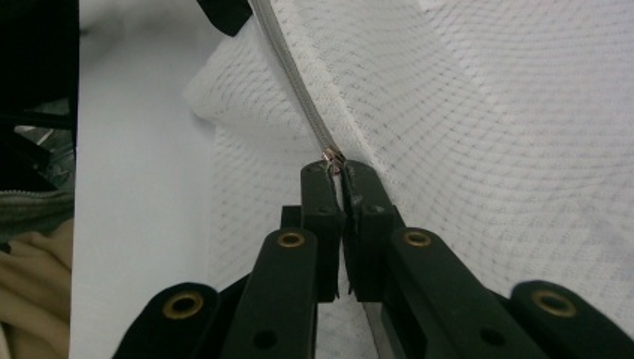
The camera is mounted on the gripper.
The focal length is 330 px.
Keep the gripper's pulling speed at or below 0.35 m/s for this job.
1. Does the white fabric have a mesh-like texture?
Yes, it looks like mesh.
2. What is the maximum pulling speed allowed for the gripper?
0.35 m/s
3. Is the spot at pixel column 198, row 258 in excess of 360 millimetres from the lens? (Y/N)
N
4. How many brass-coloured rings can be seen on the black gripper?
There are four brass-coloured rings on the gripper.
5. Can you tell how far the spot at pixel column 217, row 133 is from the camera?
199 millimetres
6. Going by depth from the camera, is the spot at pixel column 494, row 241 the nearer one relative to the slider at column 334, row 157? (Y/N)
N
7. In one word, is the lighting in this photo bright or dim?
Dim
